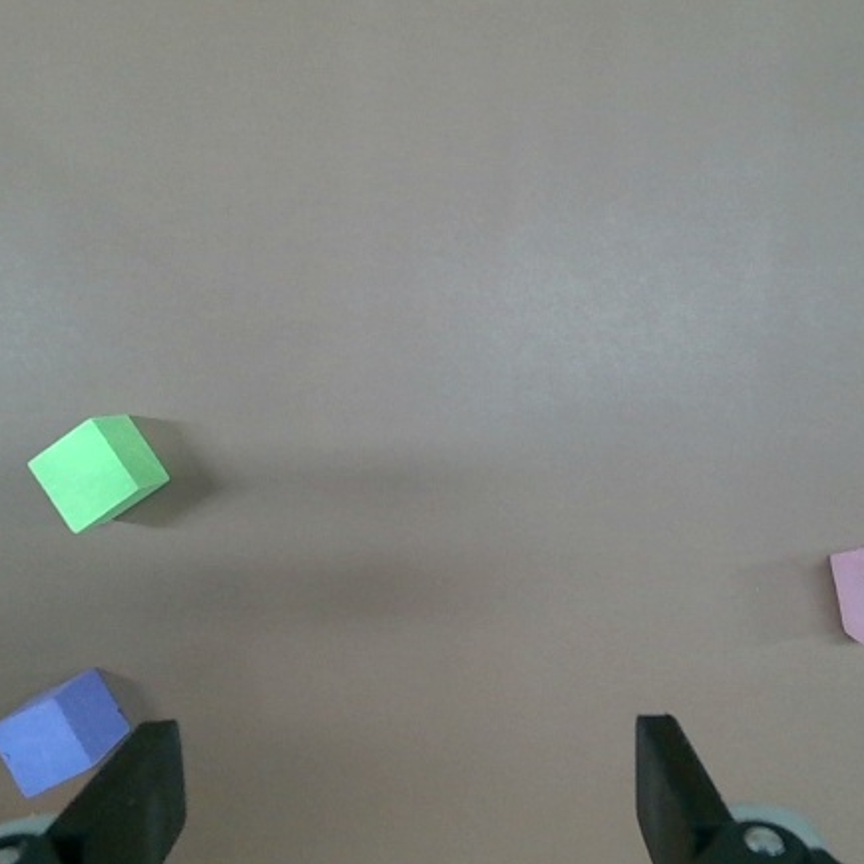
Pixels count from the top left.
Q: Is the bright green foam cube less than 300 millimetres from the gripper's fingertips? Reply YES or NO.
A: NO
